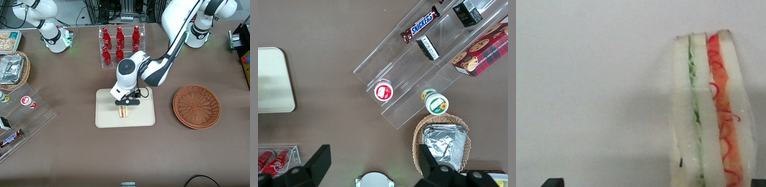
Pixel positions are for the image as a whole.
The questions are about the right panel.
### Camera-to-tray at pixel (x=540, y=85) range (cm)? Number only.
29.9

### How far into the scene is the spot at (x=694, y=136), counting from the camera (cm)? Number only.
20.4

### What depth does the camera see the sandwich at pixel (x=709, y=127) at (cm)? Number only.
20.2

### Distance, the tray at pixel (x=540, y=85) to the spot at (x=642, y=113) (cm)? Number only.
9.2

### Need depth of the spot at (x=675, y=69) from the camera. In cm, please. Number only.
22.9

